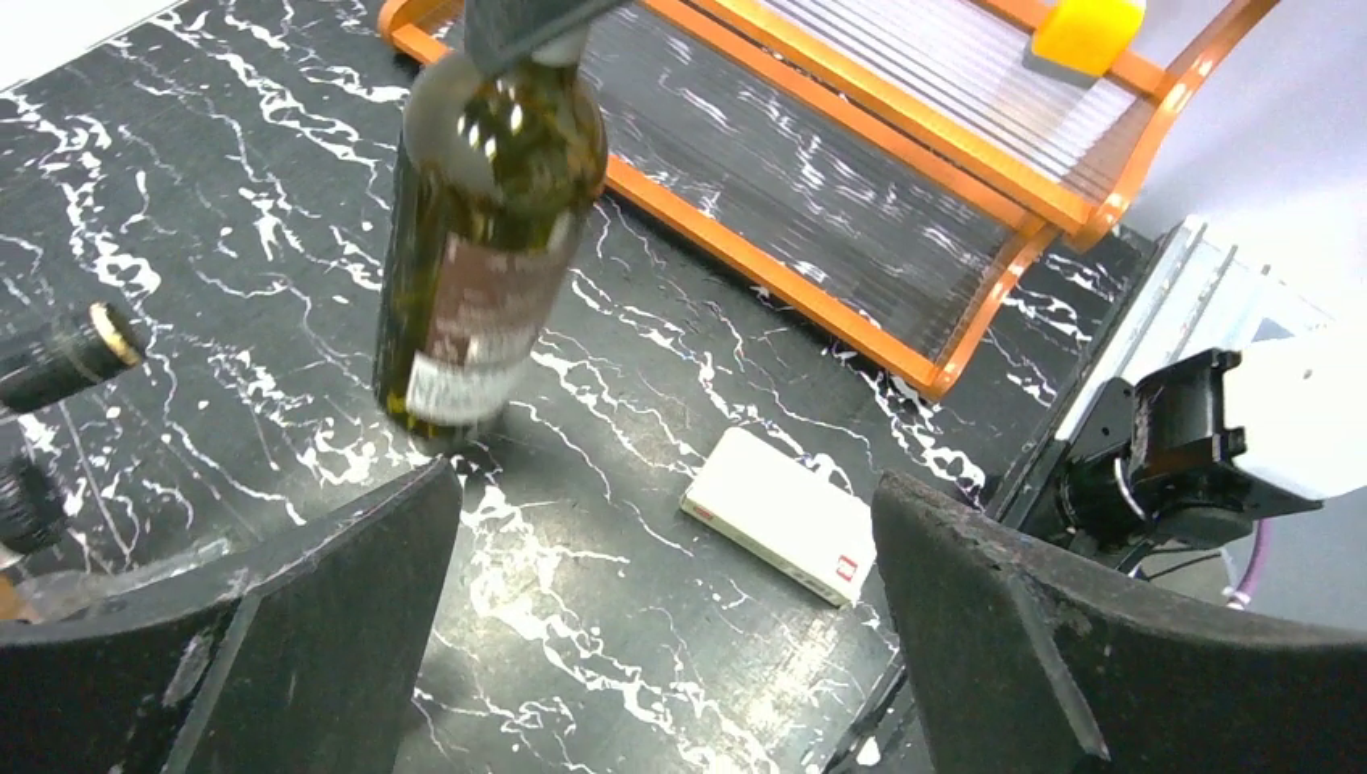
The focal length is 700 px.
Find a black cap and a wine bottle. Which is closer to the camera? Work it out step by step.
Black cap: pixel (41, 516), depth: about 19.5 cm
Wine bottle: pixel (500, 168), depth: about 23.2 cm
Compare the depths: 19.5 < 23.2
Answer: black cap
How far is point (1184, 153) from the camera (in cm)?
55.1
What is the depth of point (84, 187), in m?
0.46
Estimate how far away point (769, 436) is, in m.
0.46
